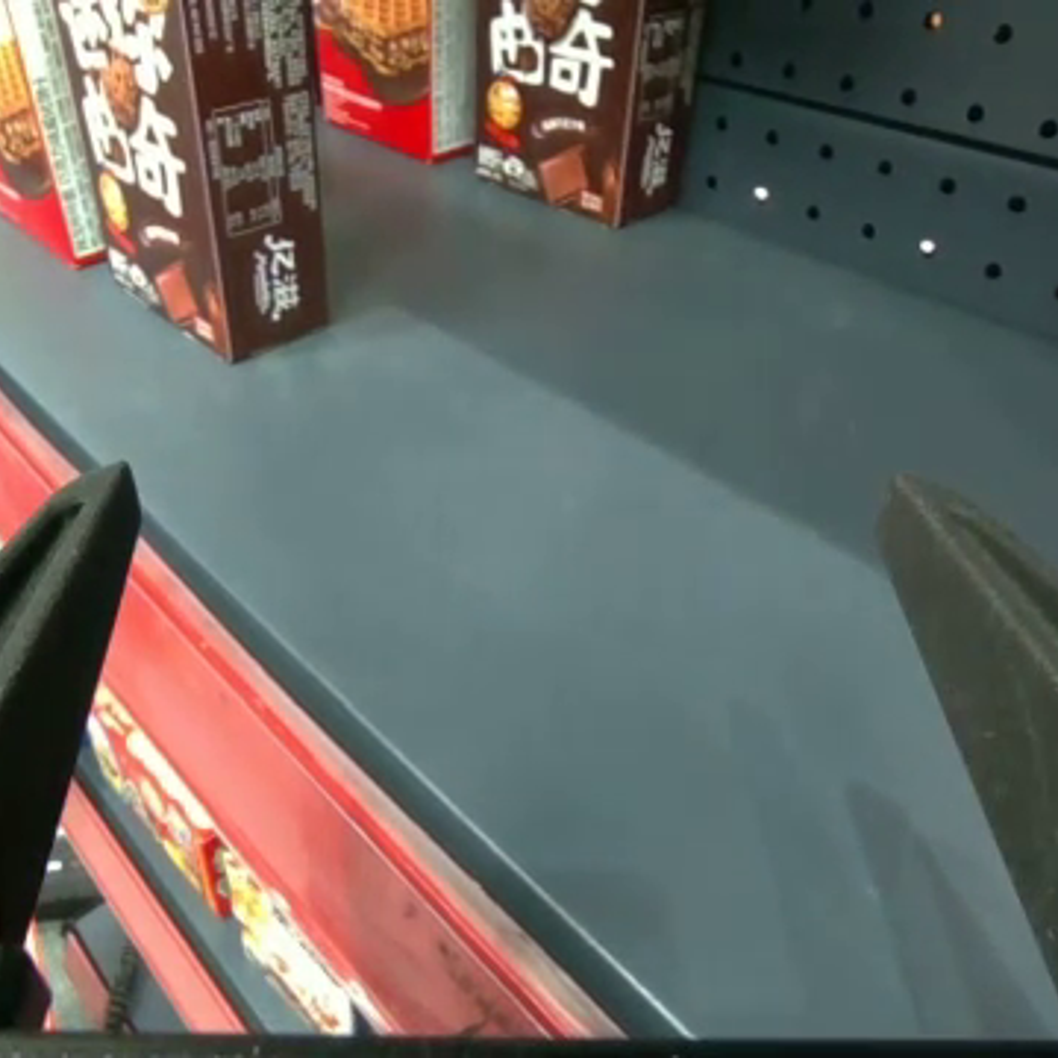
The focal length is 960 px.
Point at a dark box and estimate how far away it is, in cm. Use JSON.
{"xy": [589, 60], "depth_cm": 46.6}
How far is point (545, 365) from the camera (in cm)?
37.0
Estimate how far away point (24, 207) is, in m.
0.49
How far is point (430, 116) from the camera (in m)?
0.56
